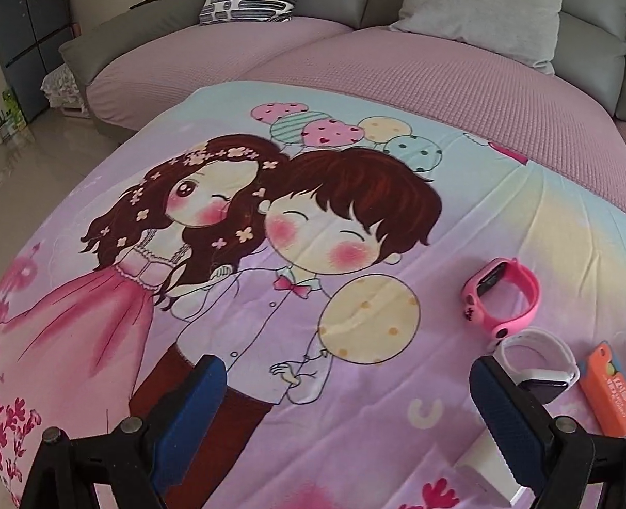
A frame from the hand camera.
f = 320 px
**Question:** Check which of the white block @ (487,474) and the white watch @ (539,361) is farther from the camera.
**Answer:** the white watch

**Question:** Work out how far point (337,395) is from the camera's viewpoint. [m]
**Answer:** 0.170 m

**Question:** What's the range from the camera to the pink watch @ (502,293) in m?
**Answer:** 0.196 m

**Question:** Report the point-to-point distance between the white block @ (487,474) and point (307,148). [m]
**Answer:** 0.297 m

